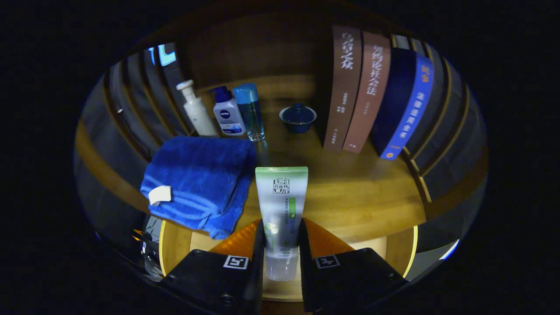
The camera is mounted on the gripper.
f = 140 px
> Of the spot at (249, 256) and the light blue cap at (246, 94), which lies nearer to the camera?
spot at (249, 256)
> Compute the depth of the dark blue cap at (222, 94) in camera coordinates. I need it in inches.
9
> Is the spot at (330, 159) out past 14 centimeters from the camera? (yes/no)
Yes.
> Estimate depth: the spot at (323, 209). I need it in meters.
0.19
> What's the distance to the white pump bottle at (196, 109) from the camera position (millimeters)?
223
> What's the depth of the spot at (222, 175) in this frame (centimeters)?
17
